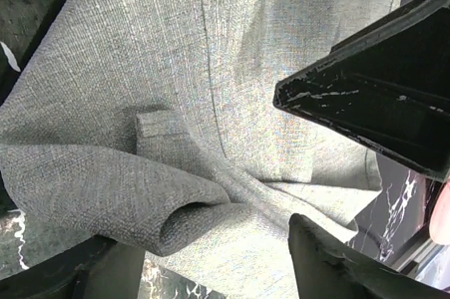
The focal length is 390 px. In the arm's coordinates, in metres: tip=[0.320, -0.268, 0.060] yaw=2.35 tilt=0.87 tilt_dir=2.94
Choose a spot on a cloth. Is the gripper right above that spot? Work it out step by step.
Cloth: at (138, 134)
Going straight down, the gripper lands at: (215, 217)
Error right in the picture ~ -0.004 m
Error up in the picture ~ 0.024 m
Picture right, in the arm's axes = (cos(yaw), sin(yaw)) = (cos(2.35), sin(2.35)) = (-0.703, 0.711)
Picture up, in the arm's axes = (-sin(yaw), cos(yaw)) = (-0.711, -0.703)
Move = error right * picture right + error up * picture up = -0.004 * (-0.703, 0.711) + 0.024 * (-0.711, -0.703) = (-0.014, -0.020) m
Goal = tip + move = (0.320, -0.268) + (-0.014, -0.020) = (0.306, -0.288) m
Distance to move = sqrt((-0.014)**2 + (-0.020)**2) = 0.024 m
Lined up (within 0.02 m)? 0.024 >= 0.02, so no
